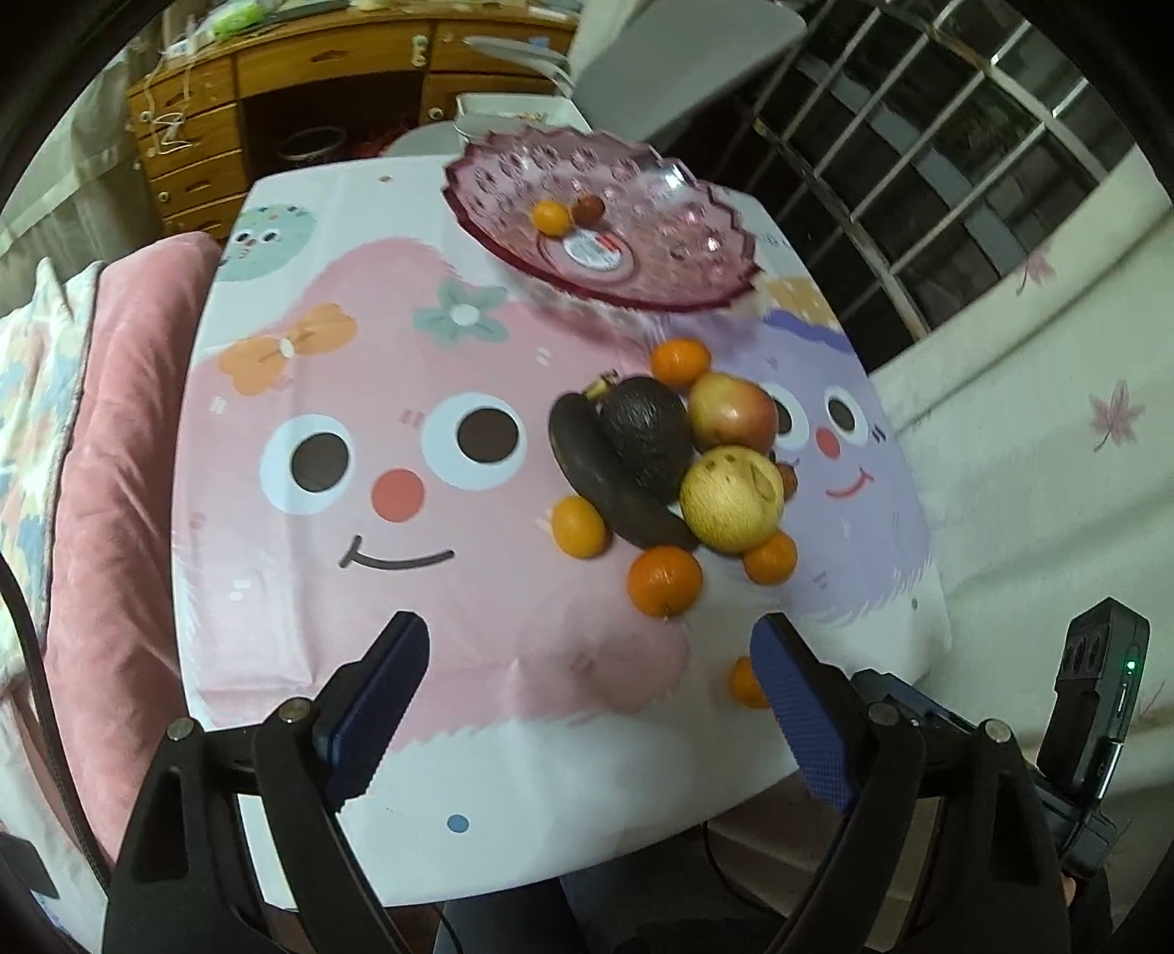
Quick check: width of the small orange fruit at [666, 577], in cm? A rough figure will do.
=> 5 centimetres
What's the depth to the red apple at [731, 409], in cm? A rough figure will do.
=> 28 centimetres
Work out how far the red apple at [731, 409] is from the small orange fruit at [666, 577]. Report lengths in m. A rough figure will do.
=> 0.12 metres
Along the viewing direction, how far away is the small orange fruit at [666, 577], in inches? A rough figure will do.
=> 10 inches
